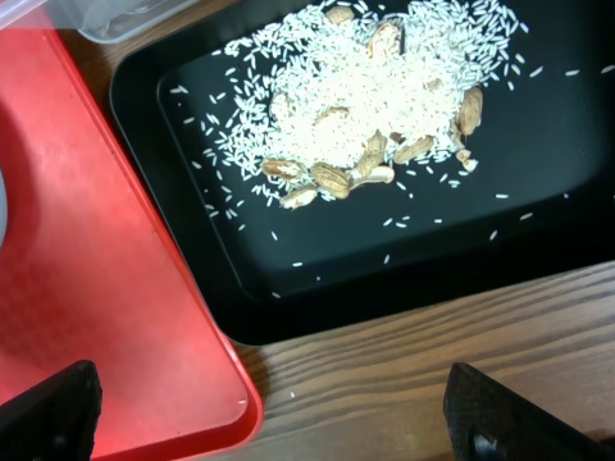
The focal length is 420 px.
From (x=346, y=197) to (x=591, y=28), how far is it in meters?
0.153

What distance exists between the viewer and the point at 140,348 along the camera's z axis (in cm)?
31.8

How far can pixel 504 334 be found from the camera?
296mm

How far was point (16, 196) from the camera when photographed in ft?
0.910

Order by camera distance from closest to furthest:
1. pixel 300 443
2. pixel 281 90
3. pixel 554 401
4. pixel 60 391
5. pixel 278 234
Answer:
pixel 60 391
pixel 281 90
pixel 278 234
pixel 554 401
pixel 300 443

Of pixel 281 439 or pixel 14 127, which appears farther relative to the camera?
pixel 281 439

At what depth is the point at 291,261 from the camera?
28.3 cm

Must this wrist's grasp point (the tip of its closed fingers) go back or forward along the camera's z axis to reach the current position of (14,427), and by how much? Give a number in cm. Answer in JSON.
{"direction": "back", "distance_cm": 3.4}

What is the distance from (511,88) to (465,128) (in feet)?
0.101

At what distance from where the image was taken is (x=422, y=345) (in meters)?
0.303

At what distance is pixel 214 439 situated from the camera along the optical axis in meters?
0.341

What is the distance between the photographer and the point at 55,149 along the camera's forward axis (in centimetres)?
26.3

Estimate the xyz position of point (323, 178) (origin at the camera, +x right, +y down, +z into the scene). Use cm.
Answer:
(0.9, -3.2, 25.6)

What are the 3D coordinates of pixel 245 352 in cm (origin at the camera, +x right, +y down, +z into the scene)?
(-4.8, 9.3, 31.5)

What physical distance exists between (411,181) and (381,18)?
0.093m

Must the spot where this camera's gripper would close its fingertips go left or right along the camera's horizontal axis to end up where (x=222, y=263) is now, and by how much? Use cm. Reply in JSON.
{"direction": "left", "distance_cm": 5.0}

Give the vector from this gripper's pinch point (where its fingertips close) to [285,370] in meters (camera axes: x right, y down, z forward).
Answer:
(-0.009, 0.073, 0.224)

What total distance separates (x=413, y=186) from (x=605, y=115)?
4.21 inches

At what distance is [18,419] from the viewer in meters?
0.062

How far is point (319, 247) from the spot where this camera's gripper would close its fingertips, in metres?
0.186

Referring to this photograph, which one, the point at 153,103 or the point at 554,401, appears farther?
the point at 554,401

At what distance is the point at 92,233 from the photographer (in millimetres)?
284

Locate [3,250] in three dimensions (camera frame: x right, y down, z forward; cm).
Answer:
(-23.0, 1.5, 29.4)

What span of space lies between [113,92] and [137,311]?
16.7 cm

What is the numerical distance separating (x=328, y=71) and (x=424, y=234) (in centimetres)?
11.7

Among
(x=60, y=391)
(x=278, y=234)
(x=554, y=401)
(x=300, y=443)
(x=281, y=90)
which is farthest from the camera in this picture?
(x=300, y=443)
